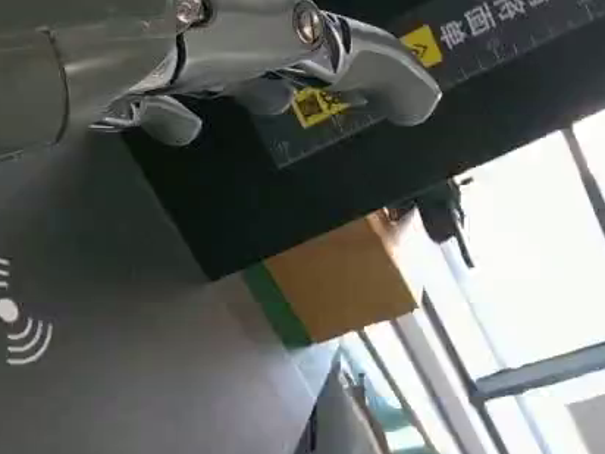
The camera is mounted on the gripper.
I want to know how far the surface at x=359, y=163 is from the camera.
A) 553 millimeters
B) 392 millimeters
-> B
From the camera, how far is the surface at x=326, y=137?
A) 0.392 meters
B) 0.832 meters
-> A
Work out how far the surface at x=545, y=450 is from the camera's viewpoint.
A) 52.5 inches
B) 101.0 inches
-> B
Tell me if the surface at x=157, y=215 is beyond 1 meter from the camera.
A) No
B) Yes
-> A
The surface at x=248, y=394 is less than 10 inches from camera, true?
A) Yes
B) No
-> B
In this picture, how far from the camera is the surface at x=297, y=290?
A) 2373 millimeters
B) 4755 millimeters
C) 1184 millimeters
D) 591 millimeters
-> D
